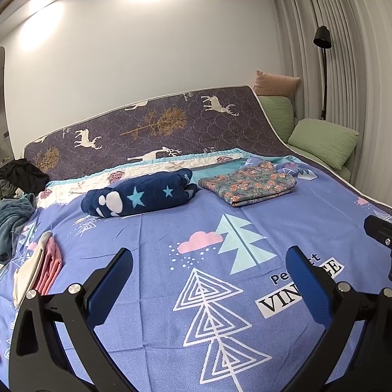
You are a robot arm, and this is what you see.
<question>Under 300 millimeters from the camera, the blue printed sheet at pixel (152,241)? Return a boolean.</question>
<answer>False</answer>
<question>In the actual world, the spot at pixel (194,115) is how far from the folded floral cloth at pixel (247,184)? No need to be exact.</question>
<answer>875 millimeters</answer>
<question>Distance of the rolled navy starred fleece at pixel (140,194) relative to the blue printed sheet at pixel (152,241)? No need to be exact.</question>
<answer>155 millimeters</answer>
